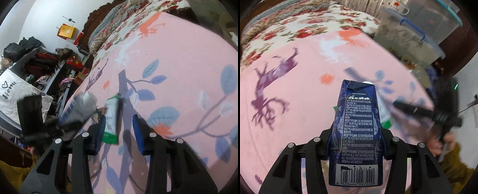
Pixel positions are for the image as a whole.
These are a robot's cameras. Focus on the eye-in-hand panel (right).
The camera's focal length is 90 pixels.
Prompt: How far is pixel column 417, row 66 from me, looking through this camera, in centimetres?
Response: That's 43.8 centimetres.

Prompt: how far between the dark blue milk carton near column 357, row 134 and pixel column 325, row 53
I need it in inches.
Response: My estimate is 9.8 inches.

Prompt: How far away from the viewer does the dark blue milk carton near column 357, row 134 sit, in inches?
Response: It's roughly 3.0 inches from the lens.

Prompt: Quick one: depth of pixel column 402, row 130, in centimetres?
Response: About 18.8 centimetres.

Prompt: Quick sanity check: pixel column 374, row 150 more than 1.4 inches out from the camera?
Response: yes

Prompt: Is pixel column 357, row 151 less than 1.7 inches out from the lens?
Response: no

